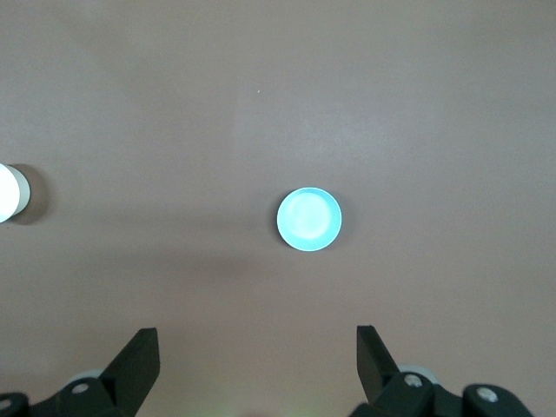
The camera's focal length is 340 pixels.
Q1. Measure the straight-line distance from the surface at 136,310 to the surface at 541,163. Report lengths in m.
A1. Somewhere around 0.869 metres.

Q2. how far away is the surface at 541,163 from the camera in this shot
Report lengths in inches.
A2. Roughly 25.9 inches.

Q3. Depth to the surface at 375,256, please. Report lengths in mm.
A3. The depth is 682 millimetres.

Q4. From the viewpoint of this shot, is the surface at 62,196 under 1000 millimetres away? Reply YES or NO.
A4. YES

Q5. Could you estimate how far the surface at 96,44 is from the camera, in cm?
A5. Around 62.7 centimetres.

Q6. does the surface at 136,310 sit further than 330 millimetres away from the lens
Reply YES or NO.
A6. YES

